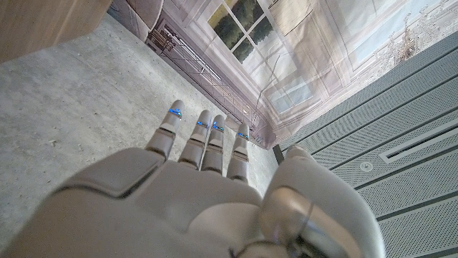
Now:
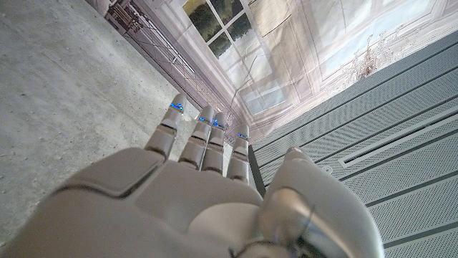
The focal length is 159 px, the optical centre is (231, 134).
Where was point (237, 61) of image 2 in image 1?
[260, 63]
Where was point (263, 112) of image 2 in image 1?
[290, 110]
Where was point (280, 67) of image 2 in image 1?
[304, 62]
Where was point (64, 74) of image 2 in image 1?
[119, 94]
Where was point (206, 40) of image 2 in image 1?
[230, 48]
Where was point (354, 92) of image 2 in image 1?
[392, 79]
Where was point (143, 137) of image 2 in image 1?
[180, 142]
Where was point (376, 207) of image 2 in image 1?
[433, 207]
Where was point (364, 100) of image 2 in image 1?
[406, 87]
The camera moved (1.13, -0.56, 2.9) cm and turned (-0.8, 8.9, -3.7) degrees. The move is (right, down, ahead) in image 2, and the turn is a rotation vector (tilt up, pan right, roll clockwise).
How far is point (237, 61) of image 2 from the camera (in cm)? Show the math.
Same point in image 1: (260, 63)
Lens distortion: small, but non-square pixels can throw off triangulation
Estimated depth ≈ 65.0 cm
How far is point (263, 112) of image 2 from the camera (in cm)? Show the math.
Same point in image 1: (290, 110)
Lens distortion: small
Without the rotation = (290, 110) rotated by (0.8, -8.9, 3.7) degrees = (265, 112)
Parallax in x = 265 - 263 = 2 px, too small to triangulate
Estimated depth ≈ 78.7 cm
